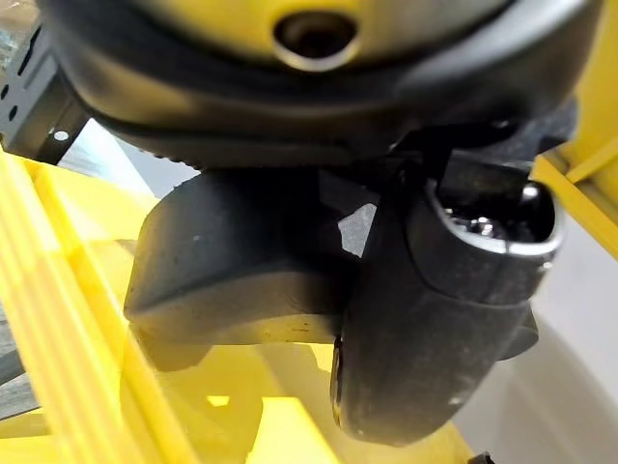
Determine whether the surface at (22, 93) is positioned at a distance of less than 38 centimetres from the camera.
Yep
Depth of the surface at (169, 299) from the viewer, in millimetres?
92
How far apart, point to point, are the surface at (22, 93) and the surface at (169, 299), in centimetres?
18.8
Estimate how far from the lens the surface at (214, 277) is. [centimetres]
8.5
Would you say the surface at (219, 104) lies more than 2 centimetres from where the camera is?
Yep
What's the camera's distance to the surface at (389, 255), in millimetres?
66
